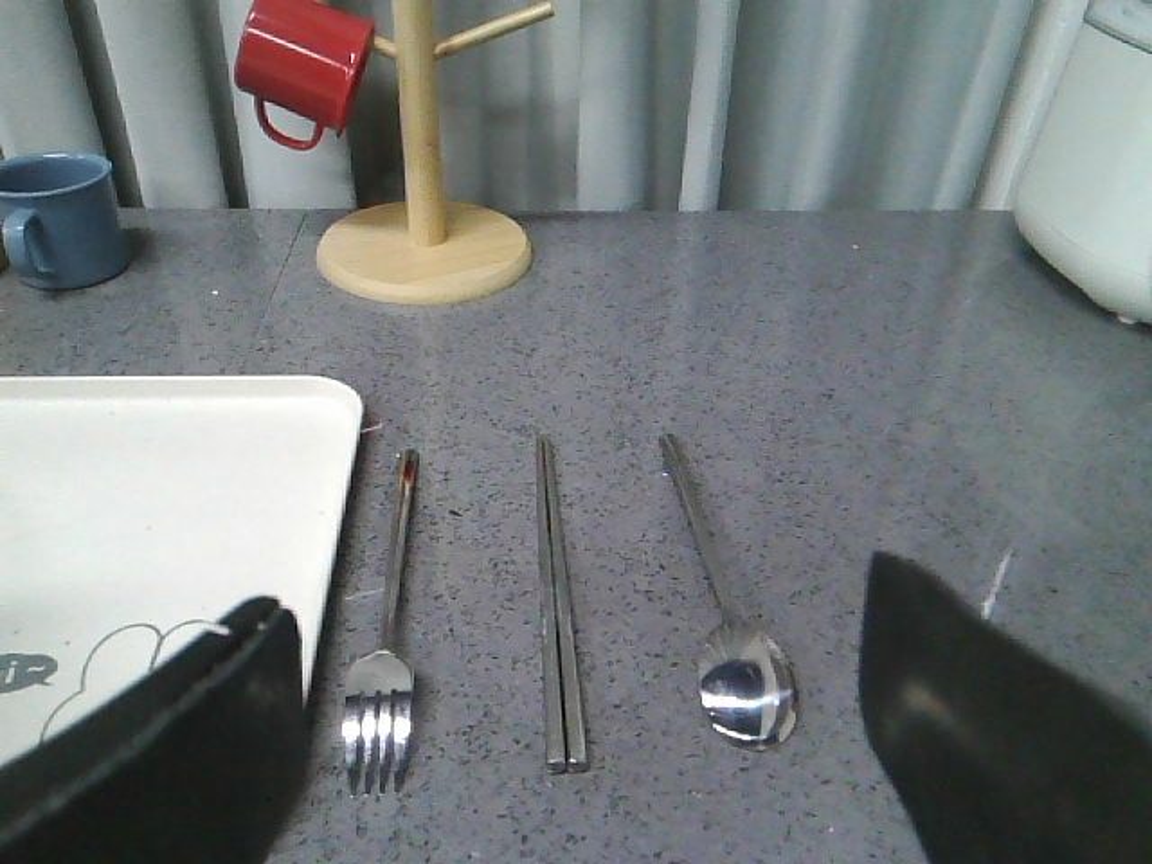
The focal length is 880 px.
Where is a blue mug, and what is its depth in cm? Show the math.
Pixel: (54, 216)
Edge pixels: (45, 153), (76, 288)
Apparent size = sqrt((76 - 45)^2 + (288 - 153)^2) = 139 px
Physical size ≈ 9.1 cm
Distance = focal length * physical size / apparent size = 880 * 9.1 / 139 = 57.6 cm
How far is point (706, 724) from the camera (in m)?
0.328
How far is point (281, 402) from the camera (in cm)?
47.5
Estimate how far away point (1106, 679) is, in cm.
35.1
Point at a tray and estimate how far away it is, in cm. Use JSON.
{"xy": [162, 486], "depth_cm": 42.0}
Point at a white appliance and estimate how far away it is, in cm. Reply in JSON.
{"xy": [1100, 143], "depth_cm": 56.2}
